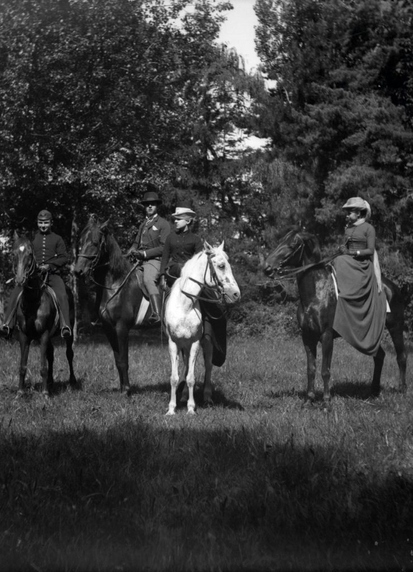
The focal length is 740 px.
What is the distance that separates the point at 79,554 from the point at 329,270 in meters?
7.55

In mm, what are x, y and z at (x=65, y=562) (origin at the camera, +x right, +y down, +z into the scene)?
(-878, 1716, 4582)

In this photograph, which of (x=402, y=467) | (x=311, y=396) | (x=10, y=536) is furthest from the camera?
(x=311, y=396)

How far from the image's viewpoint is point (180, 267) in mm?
11289

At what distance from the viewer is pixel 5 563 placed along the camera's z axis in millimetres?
4574

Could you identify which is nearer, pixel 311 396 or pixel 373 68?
pixel 311 396

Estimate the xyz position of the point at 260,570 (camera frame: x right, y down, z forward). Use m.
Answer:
(0.33, 1.75, 4.55)

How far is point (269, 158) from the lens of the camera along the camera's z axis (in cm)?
3081

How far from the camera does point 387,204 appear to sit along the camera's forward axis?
27.2 metres

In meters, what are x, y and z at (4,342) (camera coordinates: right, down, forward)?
(-6.37, 1.77, 23.31)

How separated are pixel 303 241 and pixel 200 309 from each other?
1.92 meters

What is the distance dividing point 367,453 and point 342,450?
11.0 inches

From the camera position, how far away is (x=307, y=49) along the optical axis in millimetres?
25172

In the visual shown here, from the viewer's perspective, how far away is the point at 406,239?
90.1ft

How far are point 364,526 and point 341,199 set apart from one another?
23.4 meters

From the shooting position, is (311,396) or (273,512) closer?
(273,512)

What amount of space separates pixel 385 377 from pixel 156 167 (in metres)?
15.2

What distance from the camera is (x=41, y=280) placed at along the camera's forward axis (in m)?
12.0

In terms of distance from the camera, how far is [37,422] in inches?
357

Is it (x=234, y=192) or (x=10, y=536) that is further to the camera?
(x=234, y=192)

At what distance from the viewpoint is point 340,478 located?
20.8 feet

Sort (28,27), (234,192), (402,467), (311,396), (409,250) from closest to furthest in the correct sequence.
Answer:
1. (402,467)
2. (311,396)
3. (28,27)
4. (409,250)
5. (234,192)

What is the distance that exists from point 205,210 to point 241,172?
2.52 meters
